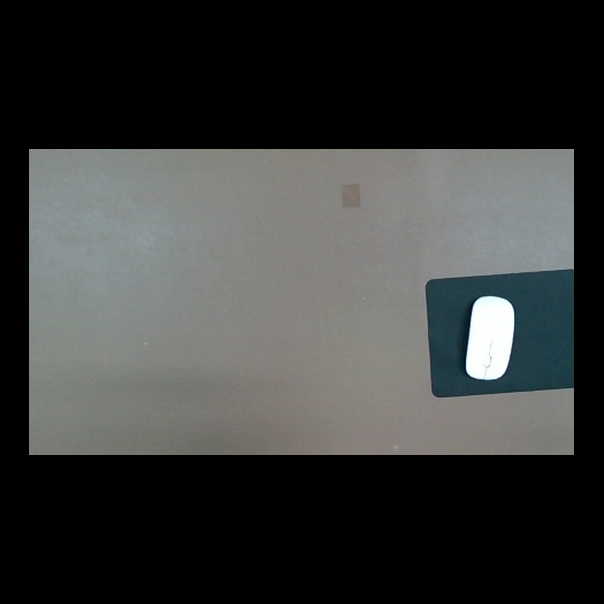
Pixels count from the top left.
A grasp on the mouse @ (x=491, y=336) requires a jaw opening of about 5.8 cm.
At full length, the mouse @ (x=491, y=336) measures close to 11.0 cm.
